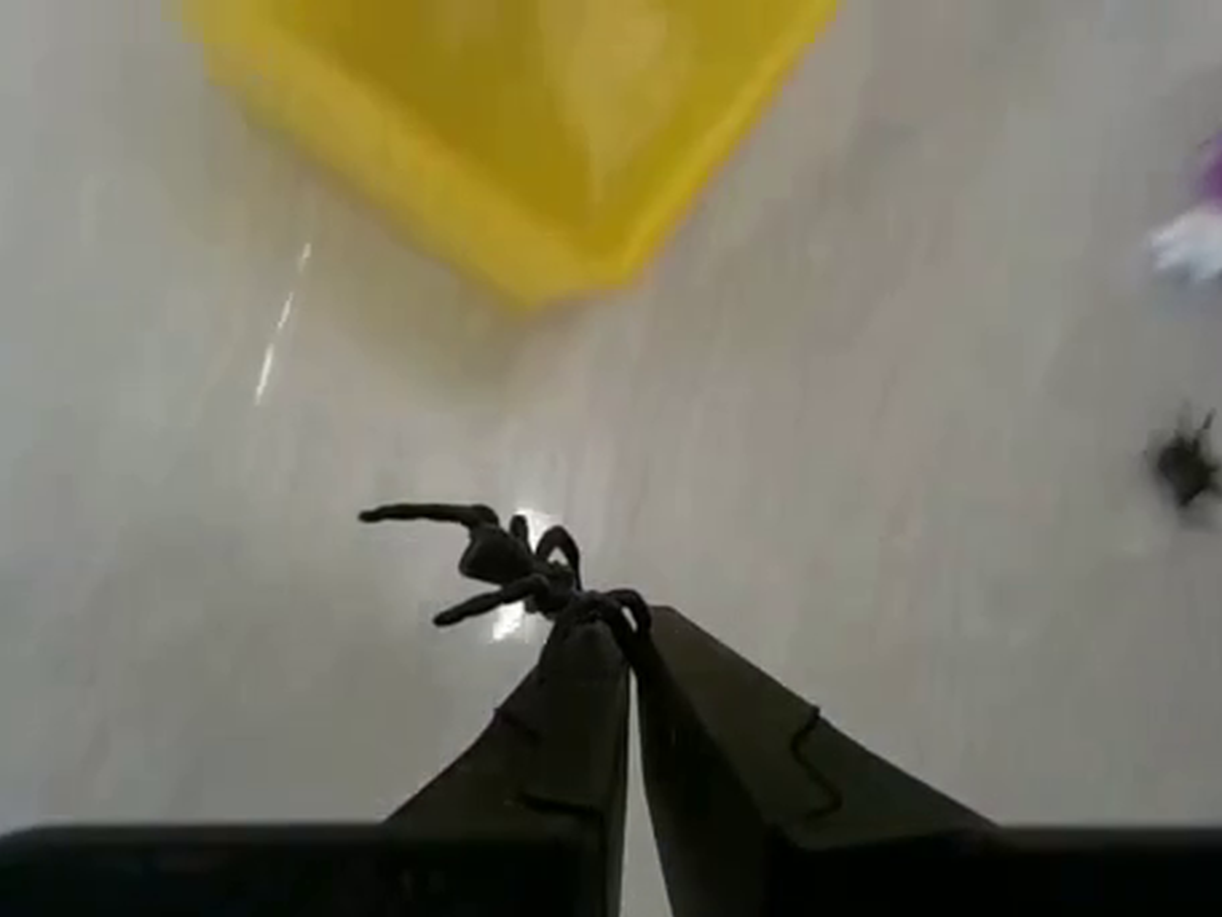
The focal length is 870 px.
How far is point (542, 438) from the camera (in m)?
0.20
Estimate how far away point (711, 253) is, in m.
0.21
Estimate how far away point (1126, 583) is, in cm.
22.8
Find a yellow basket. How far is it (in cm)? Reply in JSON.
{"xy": [531, 119], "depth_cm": 20.2}
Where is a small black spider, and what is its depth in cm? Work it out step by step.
Location: (1193, 473)
Endpoints: (1177, 426), (1200, 504)
Size in the image = √((1200 − 1177)² + (504 − 426)²) = 81 px
True size ≈ 2.2 cm
Distance = focal length × true size / size in the image = 870 × 2.2 / 81 = 23.6 cm
